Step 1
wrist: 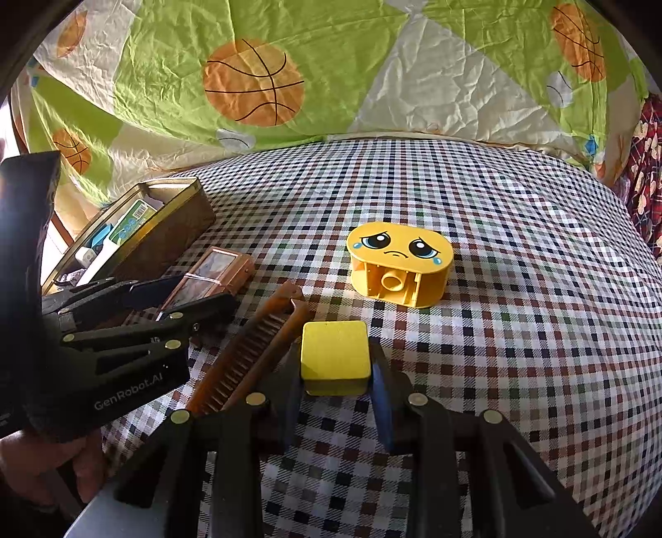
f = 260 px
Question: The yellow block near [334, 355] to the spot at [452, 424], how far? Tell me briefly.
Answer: About 5.6cm apart.

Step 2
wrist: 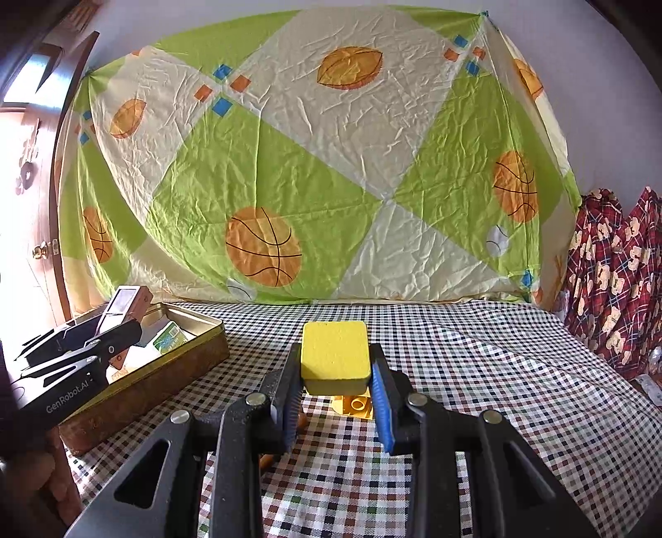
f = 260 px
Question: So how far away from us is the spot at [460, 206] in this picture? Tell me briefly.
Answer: It's about 43.9cm away.

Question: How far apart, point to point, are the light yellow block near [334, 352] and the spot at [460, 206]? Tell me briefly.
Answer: approx 45.3cm

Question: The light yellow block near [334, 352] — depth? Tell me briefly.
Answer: Close to 10.6cm.

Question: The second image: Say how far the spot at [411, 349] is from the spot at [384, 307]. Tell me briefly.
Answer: Looks like 16.2cm.

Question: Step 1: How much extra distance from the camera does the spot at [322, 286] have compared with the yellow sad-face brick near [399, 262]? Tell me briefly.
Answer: About 3.7cm.

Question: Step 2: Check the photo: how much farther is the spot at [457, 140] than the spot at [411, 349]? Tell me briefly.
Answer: The spot at [457, 140] sits 6.2cm further back.

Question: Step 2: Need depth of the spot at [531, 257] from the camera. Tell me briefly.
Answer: It's 43.9cm away.

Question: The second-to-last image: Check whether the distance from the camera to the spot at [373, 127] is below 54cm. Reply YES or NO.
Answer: YES

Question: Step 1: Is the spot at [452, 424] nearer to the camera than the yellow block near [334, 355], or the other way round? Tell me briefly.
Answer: Closer: the spot at [452, 424]

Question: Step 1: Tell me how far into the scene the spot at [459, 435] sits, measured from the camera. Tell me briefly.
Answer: 6.1cm from the camera.

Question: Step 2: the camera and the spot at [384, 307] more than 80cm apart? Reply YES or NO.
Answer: NO

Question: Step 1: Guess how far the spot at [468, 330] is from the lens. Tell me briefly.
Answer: Its depth is about 12.9cm.

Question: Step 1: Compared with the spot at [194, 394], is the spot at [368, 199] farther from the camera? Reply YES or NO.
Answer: YES

